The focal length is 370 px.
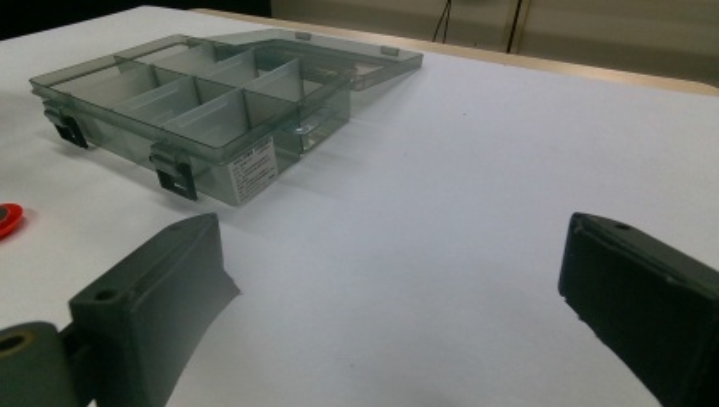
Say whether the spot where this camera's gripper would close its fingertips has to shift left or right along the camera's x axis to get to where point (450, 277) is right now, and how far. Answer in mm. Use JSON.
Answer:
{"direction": "right", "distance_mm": 34}

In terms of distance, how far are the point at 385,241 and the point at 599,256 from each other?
12.3cm

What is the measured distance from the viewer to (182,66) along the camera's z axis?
0.305 metres

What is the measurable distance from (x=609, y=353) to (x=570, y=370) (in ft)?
0.063

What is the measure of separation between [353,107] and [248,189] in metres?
0.135

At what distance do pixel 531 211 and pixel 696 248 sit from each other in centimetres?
7.7

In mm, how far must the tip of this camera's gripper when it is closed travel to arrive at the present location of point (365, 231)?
85

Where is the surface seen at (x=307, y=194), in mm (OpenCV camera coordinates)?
(-31, -5, 222)

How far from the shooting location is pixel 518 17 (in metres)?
1.311

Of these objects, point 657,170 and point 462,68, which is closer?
point 657,170

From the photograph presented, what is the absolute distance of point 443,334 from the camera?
0.492ft

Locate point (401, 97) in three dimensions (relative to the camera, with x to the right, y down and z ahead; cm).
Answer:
(3.7, -9.2, 32.4)

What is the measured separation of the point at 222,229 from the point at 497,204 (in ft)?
0.508

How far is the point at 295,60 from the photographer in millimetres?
282

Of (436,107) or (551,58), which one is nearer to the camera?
(436,107)

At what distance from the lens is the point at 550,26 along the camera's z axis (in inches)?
50.54

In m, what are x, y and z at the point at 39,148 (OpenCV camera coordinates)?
(-0.233, -0.039, 0.267)

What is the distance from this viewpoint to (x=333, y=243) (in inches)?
7.52

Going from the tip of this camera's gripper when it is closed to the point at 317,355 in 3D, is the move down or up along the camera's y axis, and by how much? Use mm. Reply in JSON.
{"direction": "down", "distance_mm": 54}

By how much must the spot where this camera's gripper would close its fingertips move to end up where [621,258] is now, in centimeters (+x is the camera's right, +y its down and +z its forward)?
(4.0, 0.4, -4.4)

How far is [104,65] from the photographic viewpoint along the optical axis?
296 millimetres

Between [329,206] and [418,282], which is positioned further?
[329,206]

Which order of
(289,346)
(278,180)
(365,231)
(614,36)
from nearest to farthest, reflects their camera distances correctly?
(289,346) < (365,231) < (278,180) < (614,36)

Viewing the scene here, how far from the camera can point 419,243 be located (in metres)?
0.190

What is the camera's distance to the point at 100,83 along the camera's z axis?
25.7 centimetres

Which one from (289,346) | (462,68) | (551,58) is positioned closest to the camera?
(289,346)

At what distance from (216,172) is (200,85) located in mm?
101
